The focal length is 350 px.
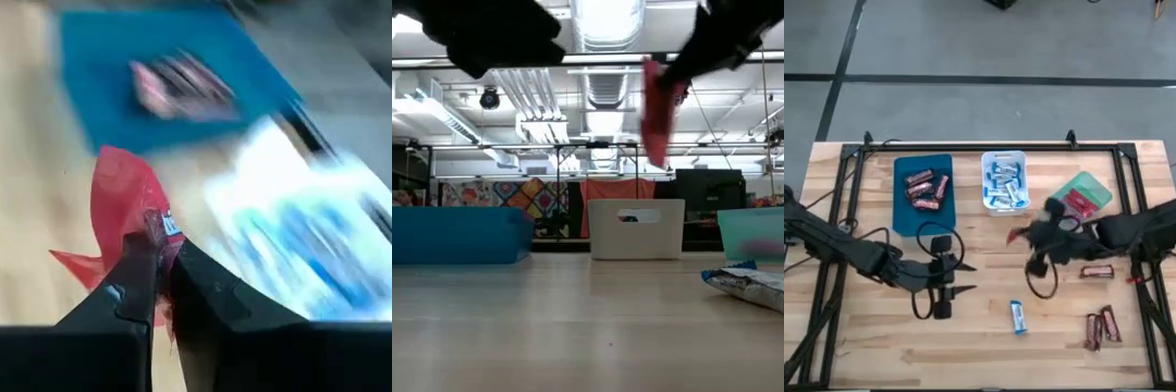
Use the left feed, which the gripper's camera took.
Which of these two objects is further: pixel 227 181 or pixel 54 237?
pixel 227 181

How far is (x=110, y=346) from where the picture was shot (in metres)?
0.03

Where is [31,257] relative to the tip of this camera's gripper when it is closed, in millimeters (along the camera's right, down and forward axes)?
(-126, 33, 165)

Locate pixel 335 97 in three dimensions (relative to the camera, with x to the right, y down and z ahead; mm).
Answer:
(792, -569, 2203)

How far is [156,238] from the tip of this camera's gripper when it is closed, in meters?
0.01

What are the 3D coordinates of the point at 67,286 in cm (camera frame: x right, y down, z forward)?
(-10.3, 7.4, 27.4)

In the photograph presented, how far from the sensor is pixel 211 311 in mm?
67

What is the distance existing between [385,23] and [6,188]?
10.606 ft

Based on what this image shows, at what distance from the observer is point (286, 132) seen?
1.686 ft

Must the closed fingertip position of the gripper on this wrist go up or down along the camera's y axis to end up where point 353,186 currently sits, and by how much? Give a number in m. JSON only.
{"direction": "up", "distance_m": 0.028}

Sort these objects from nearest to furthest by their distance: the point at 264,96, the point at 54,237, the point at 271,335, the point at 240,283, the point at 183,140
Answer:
the point at 271,335
the point at 240,283
the point at 54,237
the point at 183,140
the point at 264,96

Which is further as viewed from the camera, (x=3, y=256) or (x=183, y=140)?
(x=183, y=140)

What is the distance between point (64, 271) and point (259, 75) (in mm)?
359

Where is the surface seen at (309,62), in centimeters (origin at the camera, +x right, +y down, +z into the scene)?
(69.3, -83.0, 234.6)

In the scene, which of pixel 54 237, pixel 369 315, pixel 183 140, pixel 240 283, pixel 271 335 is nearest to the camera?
pixel 271 335

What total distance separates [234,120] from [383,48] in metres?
2.66

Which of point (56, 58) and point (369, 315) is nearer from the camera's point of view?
point (369, 315)

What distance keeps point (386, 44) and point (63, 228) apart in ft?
9.85

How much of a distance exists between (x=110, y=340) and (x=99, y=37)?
444 mm

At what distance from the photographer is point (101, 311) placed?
59 mm

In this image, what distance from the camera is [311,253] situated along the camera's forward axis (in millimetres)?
370

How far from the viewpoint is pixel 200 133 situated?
41.3cm

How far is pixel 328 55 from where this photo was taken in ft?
8.28

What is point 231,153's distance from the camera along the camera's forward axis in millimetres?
445

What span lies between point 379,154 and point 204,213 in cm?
190.6

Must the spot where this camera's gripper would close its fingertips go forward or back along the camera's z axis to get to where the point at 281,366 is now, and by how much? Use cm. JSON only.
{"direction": "back", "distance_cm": 6.4}

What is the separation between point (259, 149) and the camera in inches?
18.56
